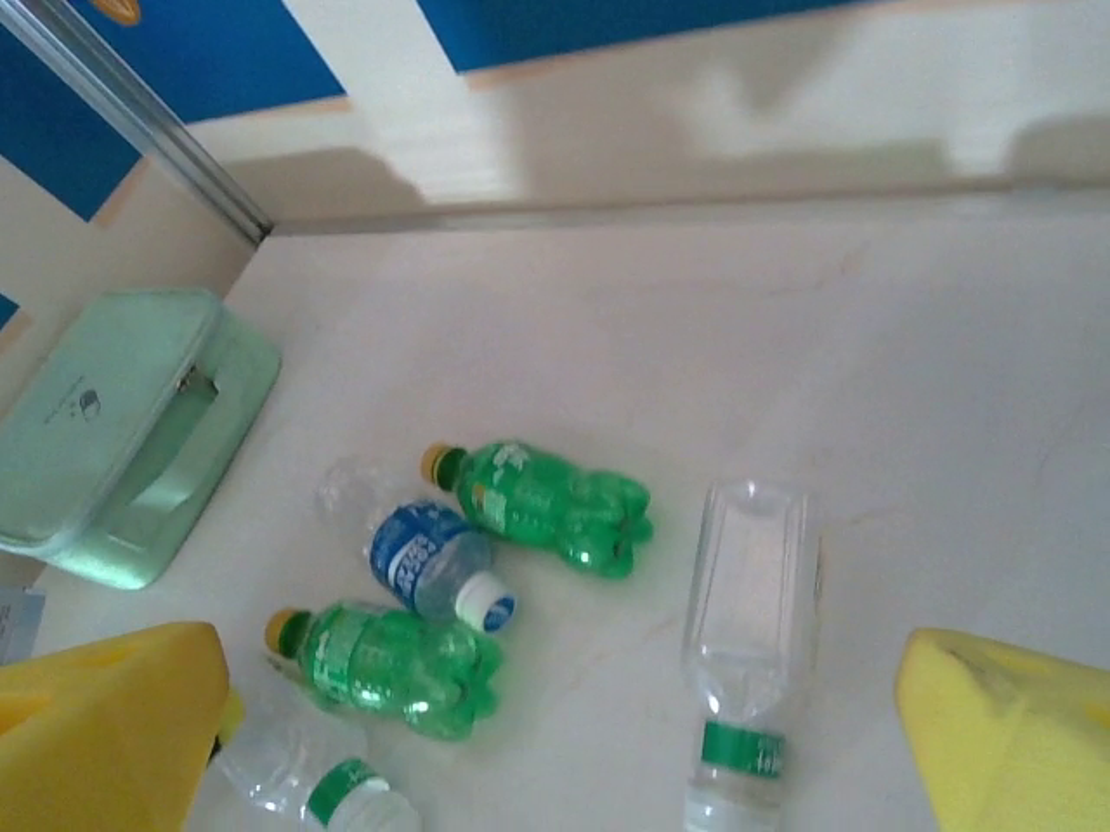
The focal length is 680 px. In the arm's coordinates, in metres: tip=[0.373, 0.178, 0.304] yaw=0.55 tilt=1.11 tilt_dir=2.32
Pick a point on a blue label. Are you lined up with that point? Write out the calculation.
Blue label: at (422, 527)
Where the gripper would land if it went straight down: (781, 812)
Offset right in the picture ≈ -0.178 m
Offset up in the picture ≈ 0.151 m
Picture right, in the arm's axes = (cos(yaw), sin(yaw)) = (cos(0.55), sin(0.55)) = (0.853, 0.523)
Picture up, in the arm's axes = (-sin(yaw), cos(yaw)) = (-0.523, 0.853)
Move = offset right * picture right + offset up * picture up = -0.178 * (0.853, 0.523) + 0.151 * (-0.523, 0.853) = (-0.231, 0.036) m
Target = tip + move = (0.373, 0.178) + (-0.231, 0.036) = (0.142, 0.214) m
Length of the move = sqrt((-0.231)^2 + 0.036^2) = 0.234 m
Lined up (within 0.02 m)? 0.234 >= 0.02, so no
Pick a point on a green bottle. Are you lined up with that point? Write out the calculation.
Green bottle: at (533, 498)
Where the gripper would land if it went straight down: (781, 812)
Offset right in the picture ≈ -0.106 m
Offset up in the picture ≈ 0.158 m
Picture right, in the arm's axes = (cos(yaw), sin(yaw)) = (cos(0.55), sin(0.55)) = (0.853, 0.523)
Picture up, in the arm's axes = (-sin(yaw), cos(yaw)) = (-0.523, 0.853)
Move = offset right * picture right + offset up * picture up = -0.106 * (0.853, 0.523) + 0.158 * (-0.523, 0.853) = (-0.173, 0.079) m
Target = tip + move = (0.373, 0.178) + (-0.173, 0.079) = (0.200, 0.257) m
Length of the move = sqrt((-0.173)^2 + 0.079^2) = 0.190 m
Lined up (within 0.02 m)? 0.190 >= 0.02, so no
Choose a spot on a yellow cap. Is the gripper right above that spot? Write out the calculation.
Yellow cap: at (434, 455)
Where the gripper would land if it went straight down: (781, 812)
Offset right in the picture ≈ -0.186 m
Offset up in the picture ≈ 0.213 m
Picture right, in the arm's axes = (cos(yaw), sin(yaw)) = (cos(0.55), sin(0.55)) = (0.853, 0.523)
Picture up, in the arm's axes = (-sin(yaw), cos(yaw)) = (-0.523, 0.853)
Move = offset right * picture right + offset up * picture up = -0.186 * (0.853, 0.523) + 0.213 * (-0.523, 0.853) = (-0.270, 0.084) m
Target = tip + move = (0.373, 0.178) + (-0.270, 0.084) = (0.103, 0.262) m
Length of the move = sqrt((-0.270)^2 + 0.084^2) = 0.283 m
Lined up (within 0.02 m)? 0.283 >= 0.02, so no
